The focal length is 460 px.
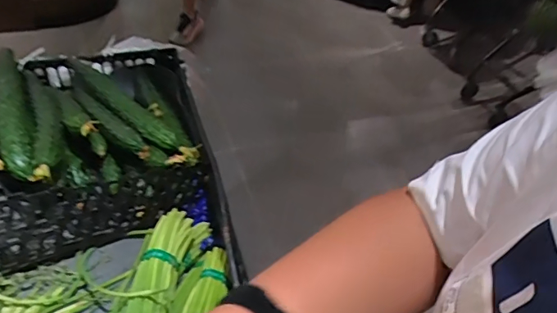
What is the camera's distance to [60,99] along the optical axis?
0.715 m

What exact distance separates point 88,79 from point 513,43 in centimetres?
224.3

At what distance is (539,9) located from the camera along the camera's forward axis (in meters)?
2.081

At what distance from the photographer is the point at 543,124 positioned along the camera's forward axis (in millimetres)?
268

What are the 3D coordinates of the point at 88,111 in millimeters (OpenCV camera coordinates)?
(-294, -69, 709)

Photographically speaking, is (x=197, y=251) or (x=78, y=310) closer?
(x=78, y=310)

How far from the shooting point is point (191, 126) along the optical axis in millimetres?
801

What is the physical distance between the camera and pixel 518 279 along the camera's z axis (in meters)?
0.233

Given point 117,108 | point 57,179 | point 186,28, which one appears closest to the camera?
point 57,179

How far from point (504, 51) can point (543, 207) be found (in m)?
2.420

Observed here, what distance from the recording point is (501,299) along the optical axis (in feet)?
0.791

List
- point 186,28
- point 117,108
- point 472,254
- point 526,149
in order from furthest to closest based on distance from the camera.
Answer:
point 186,28 > point 117,108 > point 472,254 > point 526,149

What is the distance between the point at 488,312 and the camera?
0.250 meters

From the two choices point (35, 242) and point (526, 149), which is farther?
point (35, 242)

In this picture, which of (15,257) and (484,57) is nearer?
(15,257)

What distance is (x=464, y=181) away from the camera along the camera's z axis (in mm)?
311

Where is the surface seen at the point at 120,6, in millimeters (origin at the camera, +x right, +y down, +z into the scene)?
(-831, -788, 2407)

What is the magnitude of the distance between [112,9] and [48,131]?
6.711 feet

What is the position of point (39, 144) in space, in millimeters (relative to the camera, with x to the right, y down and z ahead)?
(-310, -15, 596)

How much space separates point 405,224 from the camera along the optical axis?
35.1 cm

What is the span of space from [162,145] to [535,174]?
53.0 cm

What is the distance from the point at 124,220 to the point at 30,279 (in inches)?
5.88

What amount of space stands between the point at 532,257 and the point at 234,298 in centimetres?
17.0
